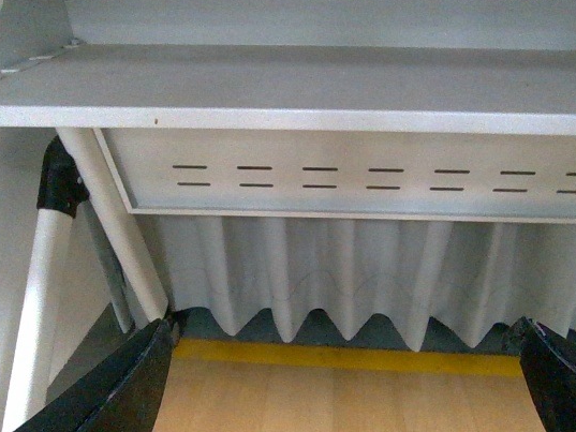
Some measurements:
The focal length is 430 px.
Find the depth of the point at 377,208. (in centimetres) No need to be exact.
It's roughly 62 cm from the lens.
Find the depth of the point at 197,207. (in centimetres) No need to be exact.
It's roughly 62 cm from the lens.
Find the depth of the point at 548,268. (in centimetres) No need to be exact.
It's roughly 65 cm from the lens.
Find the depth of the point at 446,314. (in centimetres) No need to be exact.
It's roughly 78 cm from the lens.
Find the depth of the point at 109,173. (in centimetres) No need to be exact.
It's roughly 58 cm from the lens.
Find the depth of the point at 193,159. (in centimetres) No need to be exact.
It's roughly 56 cm from the lens.
